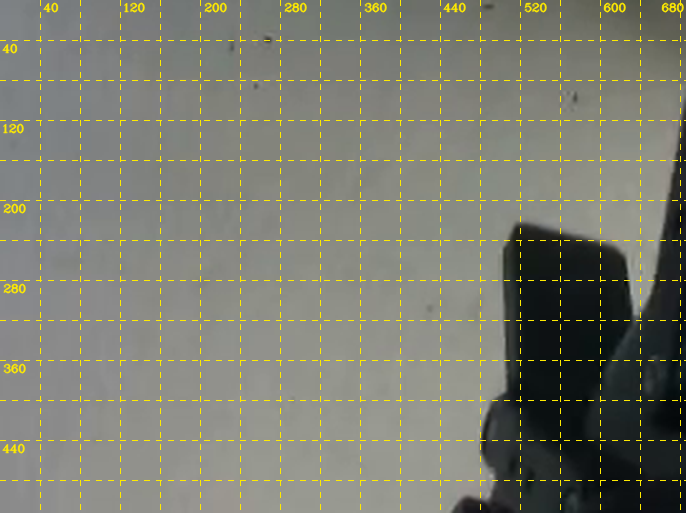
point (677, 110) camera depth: 57.9 cm
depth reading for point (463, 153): 57.2 cm
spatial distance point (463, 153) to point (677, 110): 8.4 cm
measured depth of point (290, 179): 56.7 cm
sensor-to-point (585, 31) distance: 57.1 cm
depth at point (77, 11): 55.1 cm
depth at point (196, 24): 55.6 cm
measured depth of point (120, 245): 56.3 cm
